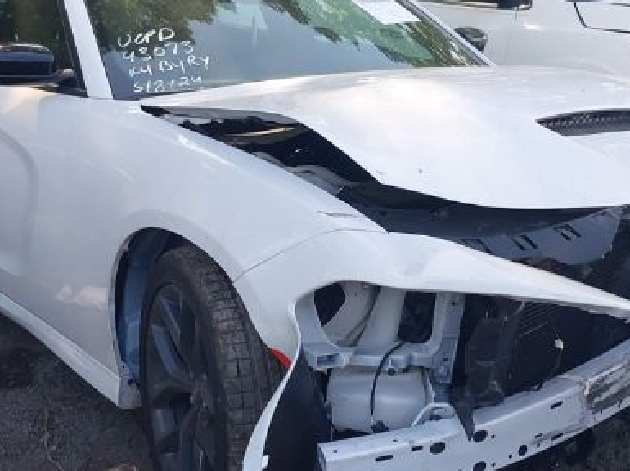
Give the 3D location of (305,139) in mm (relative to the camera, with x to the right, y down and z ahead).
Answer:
(-30, -284, 3186)

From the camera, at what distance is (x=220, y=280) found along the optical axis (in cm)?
286

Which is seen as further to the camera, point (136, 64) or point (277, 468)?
point (136, 64)

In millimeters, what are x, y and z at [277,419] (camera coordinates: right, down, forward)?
(-85, 410, 2408)

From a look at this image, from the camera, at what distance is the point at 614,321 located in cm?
299

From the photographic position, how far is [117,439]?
3738 millimetres

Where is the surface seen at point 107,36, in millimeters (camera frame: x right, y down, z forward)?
(-719, -687, 3673)

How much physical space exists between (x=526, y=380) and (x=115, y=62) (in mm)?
1733

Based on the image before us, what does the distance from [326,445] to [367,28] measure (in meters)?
2.18

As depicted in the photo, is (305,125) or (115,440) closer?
(305,125)

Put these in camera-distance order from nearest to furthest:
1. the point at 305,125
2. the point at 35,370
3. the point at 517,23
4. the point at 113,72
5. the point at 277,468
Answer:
1. the point at 277,468
2. the point at 305,125
3. the point at 113,72
4. the point at 35,370
5. the point at 517,23

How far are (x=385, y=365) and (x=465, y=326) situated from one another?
0.23 meters

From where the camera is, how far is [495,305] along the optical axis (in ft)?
8.48

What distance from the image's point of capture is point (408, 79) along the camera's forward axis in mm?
3391

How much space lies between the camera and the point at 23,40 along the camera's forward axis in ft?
13.1

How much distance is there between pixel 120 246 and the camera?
3242 millimetres

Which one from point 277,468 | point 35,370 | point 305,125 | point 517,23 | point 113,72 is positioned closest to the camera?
point 277,468

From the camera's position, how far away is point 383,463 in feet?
8.01

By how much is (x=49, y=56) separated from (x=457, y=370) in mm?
1714

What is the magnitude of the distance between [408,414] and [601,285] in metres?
0.70

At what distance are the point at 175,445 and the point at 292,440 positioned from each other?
2.70ft

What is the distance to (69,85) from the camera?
142 inches

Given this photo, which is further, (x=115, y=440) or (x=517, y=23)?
(x=517, y=23)
